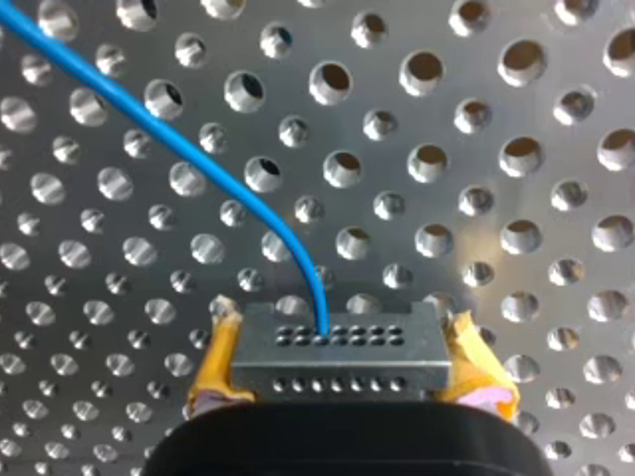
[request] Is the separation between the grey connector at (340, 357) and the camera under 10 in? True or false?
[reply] true
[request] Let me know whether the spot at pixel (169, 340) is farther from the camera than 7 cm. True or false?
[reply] true
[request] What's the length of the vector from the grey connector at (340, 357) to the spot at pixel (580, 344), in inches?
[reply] Straight line: 2.7 in.
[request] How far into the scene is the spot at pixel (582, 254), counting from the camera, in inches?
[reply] Depth: 5.5 in.
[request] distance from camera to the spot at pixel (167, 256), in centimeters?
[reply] Depth: 16.5 cm.
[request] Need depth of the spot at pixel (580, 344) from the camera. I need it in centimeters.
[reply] The camera is 15.1 cm from the spot at pixel (580, 344).
